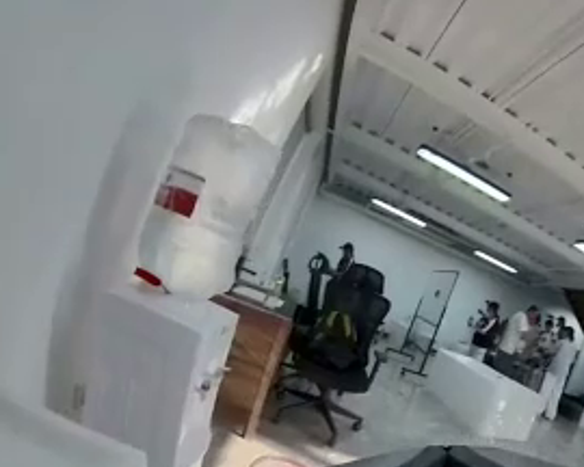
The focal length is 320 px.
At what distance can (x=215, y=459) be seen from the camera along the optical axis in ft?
4.947

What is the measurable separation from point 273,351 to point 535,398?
3055 millimetres

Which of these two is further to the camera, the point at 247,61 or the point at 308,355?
the point at 308,355

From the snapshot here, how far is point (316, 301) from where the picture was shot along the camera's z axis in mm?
2741

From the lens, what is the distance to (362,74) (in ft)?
10.504

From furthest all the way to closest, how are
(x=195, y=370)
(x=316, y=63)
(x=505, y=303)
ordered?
(x=505, y=303)
(x=316, y=63)
(x=195, y=370)

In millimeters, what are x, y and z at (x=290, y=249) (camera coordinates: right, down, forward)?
(-24, 265, 5689)

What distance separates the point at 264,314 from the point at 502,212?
13.214 feet

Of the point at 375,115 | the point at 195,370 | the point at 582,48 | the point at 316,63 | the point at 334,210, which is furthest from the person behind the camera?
the point at 334,210

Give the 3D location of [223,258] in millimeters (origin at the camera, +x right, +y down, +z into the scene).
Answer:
(-185, 64, 951)

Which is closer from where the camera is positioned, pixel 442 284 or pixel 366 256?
pixel 442 284

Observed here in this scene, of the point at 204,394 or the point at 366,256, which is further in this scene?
the point at 366,256

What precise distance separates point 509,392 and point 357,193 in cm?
397.8

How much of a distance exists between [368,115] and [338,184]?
190.8 cm

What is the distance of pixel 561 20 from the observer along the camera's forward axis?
4.423 feet

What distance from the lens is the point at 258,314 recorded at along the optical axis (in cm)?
176.7

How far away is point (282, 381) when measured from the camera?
2667 mm

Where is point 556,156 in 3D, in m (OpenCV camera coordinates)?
(2.293, -0.833, 2.326)

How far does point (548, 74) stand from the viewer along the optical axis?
175.4 cm

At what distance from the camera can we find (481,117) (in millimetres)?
2433

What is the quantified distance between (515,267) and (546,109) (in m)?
3.295

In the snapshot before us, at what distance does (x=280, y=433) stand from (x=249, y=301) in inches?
34.07

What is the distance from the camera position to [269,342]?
69.20 inches
